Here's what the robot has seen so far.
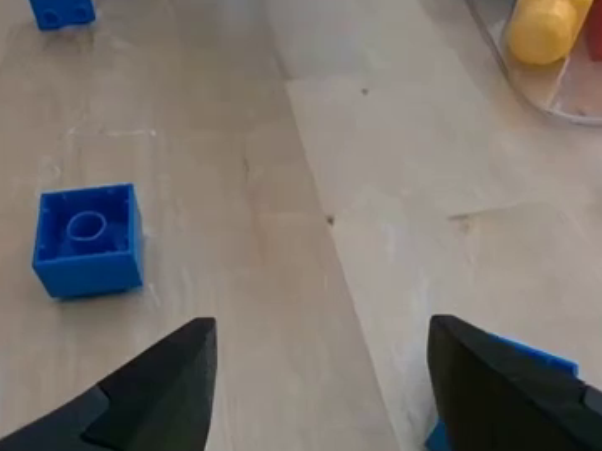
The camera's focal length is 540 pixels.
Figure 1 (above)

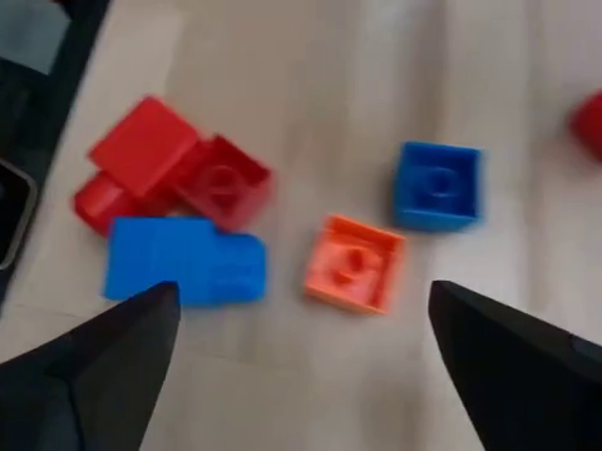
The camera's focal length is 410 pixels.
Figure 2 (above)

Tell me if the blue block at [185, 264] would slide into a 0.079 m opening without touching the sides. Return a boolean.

true

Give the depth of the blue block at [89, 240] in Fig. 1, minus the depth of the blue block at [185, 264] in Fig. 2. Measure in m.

0.03 m

